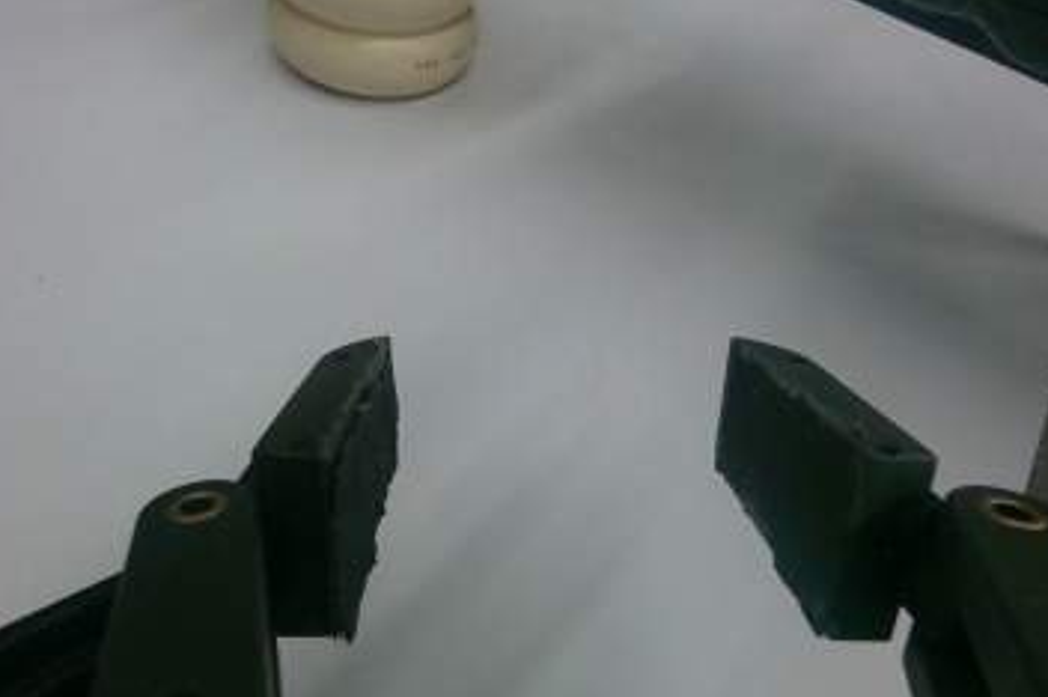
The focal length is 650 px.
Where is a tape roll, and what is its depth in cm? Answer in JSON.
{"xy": [364, 64], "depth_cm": 29.1}
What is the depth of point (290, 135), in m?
0.286
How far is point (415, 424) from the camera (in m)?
0.212
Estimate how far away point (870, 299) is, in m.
0.283
